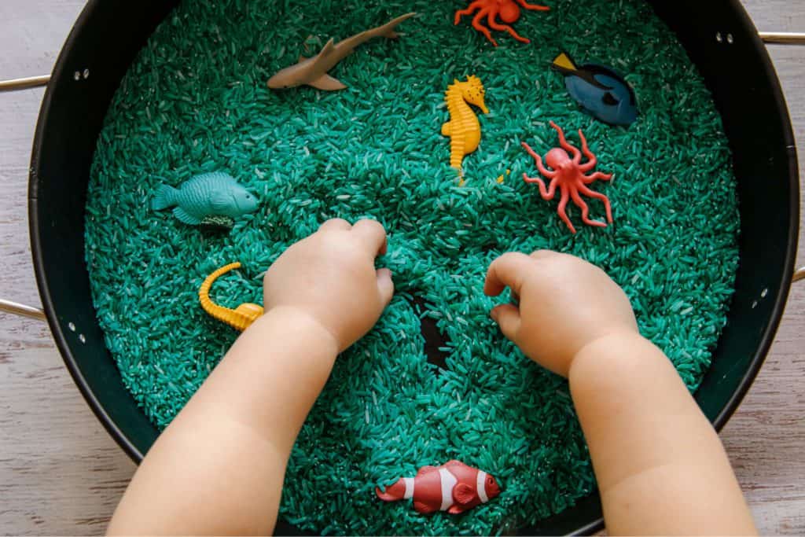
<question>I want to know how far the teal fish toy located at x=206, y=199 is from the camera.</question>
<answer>Maybe 47.4 cm.</answer>
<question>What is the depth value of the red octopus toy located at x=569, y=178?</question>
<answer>Somewhere near 47.4 cm.</answer>
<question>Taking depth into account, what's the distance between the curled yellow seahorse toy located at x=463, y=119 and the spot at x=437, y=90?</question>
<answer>It's about 2.4 cm.</answer>
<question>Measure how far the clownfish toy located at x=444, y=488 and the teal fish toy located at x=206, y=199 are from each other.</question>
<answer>It's about 17.9 cm.</answer>
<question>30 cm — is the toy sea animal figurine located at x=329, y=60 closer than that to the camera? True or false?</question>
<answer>False</answer>
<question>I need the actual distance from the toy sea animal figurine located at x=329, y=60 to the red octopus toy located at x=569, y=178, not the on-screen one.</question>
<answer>Looks like 13.3 cm.</answer>
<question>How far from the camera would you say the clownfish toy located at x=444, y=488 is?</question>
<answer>That's 45.1 cm.</answer>
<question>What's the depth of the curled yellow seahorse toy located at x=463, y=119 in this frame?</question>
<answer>Roughly 48.6 cm from the viewpoint.</answer>
